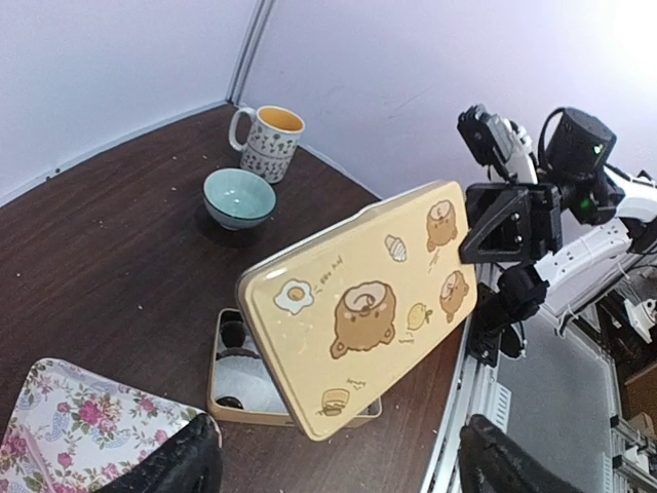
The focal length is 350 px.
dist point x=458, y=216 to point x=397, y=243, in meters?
0.071m
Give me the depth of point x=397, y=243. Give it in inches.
8.7in
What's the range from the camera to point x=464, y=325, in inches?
23.5in
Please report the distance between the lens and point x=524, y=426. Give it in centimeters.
48.7cm
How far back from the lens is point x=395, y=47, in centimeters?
61.5cm
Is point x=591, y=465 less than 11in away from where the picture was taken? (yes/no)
no
